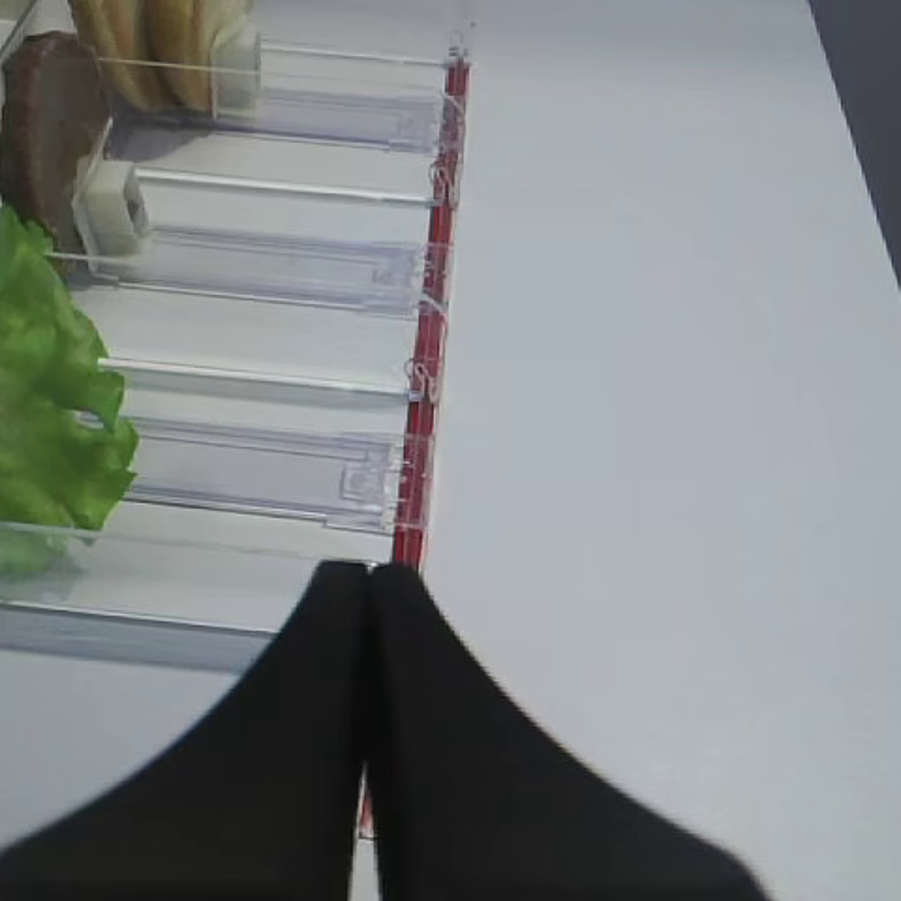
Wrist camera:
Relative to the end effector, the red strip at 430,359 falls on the right.
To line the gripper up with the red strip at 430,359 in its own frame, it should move 23 millimetres right and 46 millimetres down.
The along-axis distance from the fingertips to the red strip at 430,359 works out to 253 millimetres.
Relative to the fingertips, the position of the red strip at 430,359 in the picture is higher.
